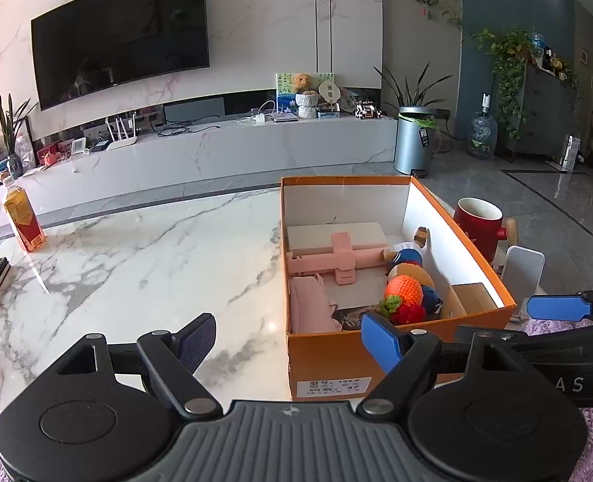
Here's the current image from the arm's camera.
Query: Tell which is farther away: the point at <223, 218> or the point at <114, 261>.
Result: the point at <223, 218>
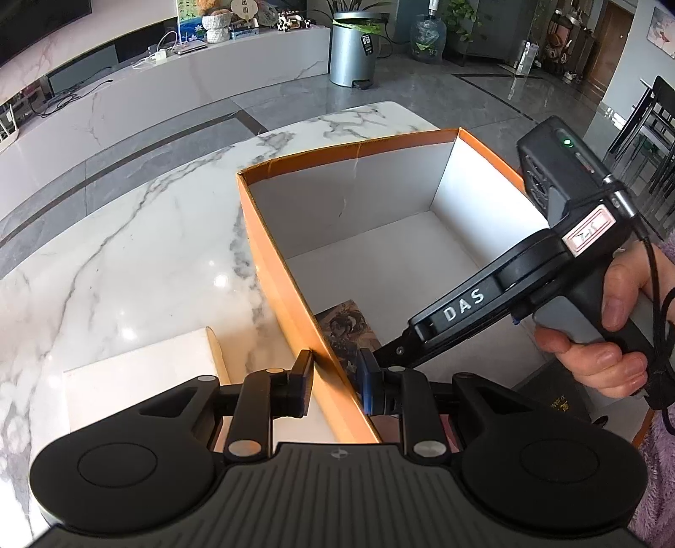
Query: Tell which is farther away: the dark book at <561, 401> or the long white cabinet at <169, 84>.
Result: the long white cabinet
